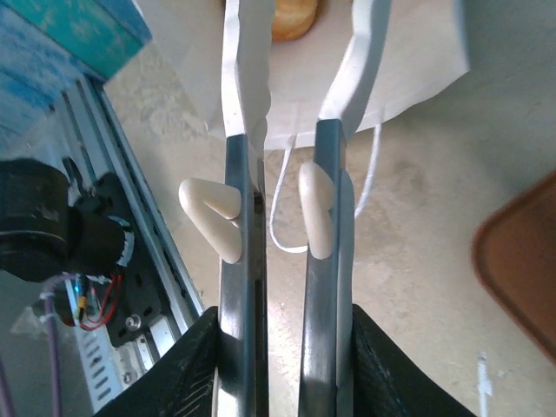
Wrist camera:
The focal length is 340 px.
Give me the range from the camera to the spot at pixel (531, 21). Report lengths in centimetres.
26.8
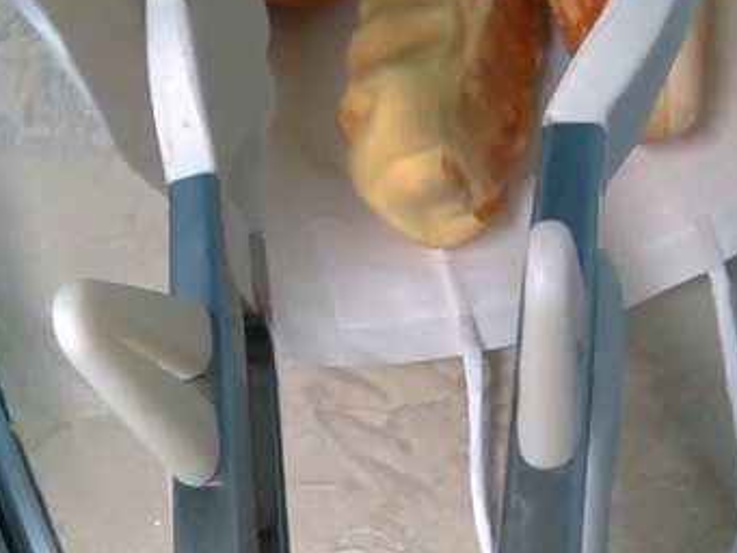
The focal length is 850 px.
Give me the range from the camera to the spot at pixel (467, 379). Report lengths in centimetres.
24.8
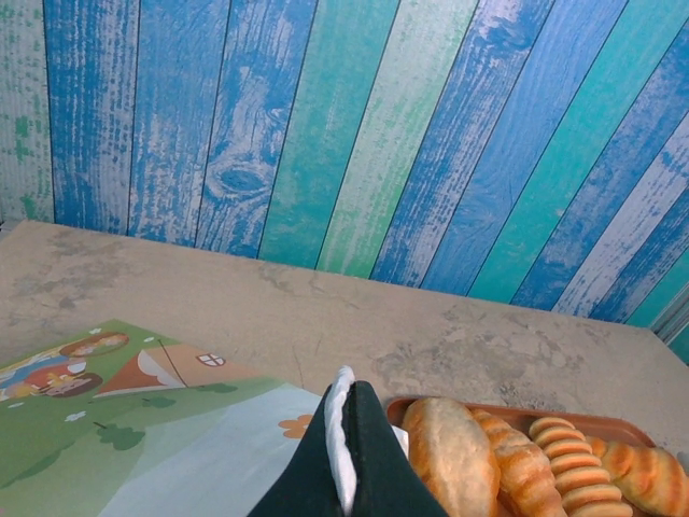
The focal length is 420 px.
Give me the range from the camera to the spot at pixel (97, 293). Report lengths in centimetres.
48.7
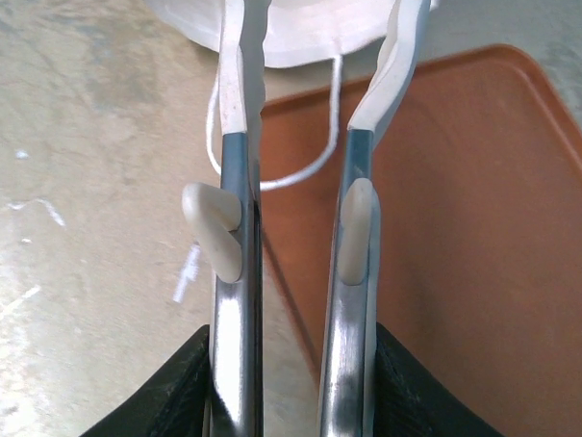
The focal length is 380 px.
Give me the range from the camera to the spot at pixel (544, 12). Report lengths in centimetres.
34.4
